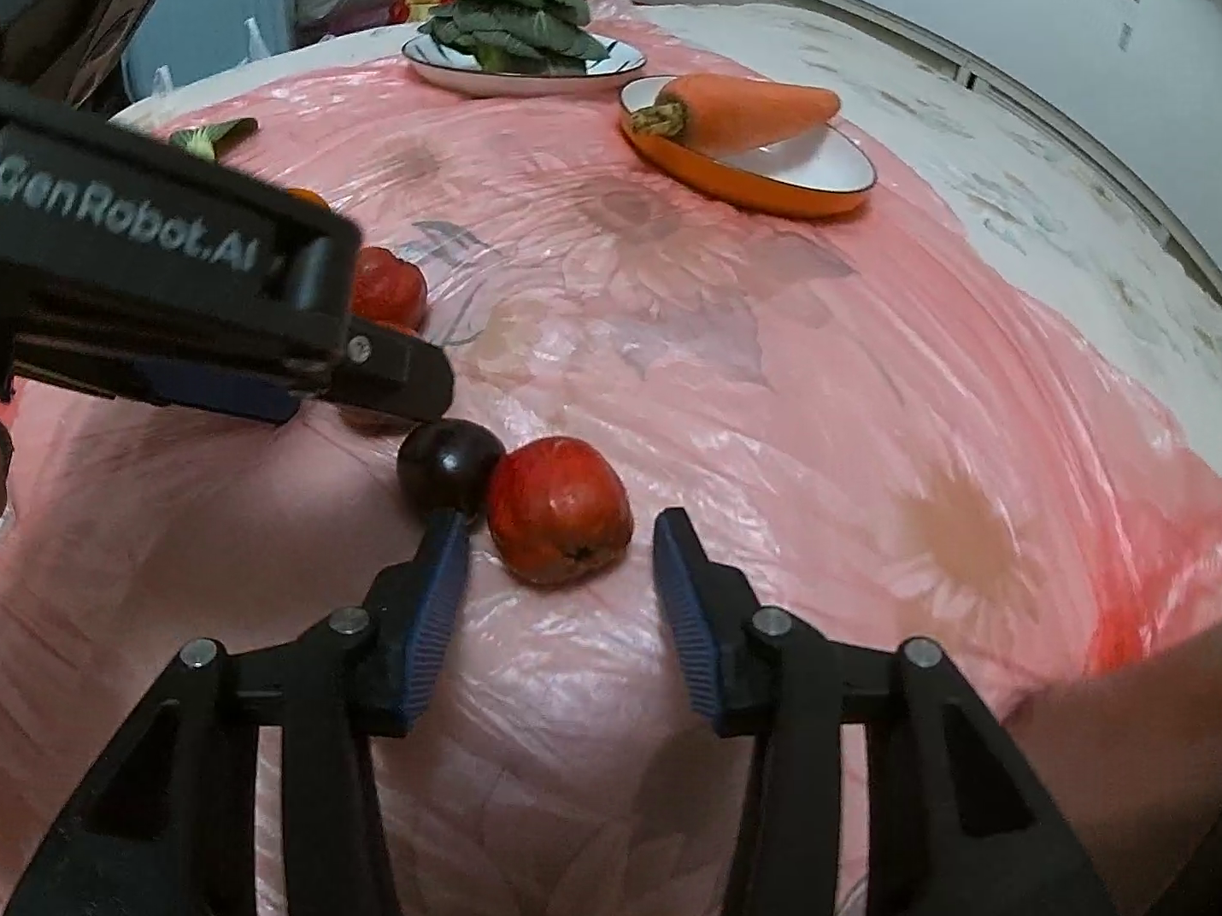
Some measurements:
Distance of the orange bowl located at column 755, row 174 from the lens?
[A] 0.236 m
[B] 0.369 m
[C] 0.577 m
[A]

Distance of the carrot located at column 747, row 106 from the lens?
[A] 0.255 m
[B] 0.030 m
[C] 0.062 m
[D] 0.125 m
[A]

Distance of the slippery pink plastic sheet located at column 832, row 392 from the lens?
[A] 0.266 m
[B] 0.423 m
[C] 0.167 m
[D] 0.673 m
[C]

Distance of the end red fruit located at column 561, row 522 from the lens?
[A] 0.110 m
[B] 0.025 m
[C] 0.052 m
[A]

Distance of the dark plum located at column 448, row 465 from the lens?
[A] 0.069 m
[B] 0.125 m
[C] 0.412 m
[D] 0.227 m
[B]

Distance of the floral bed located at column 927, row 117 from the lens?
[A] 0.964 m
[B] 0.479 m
[B]

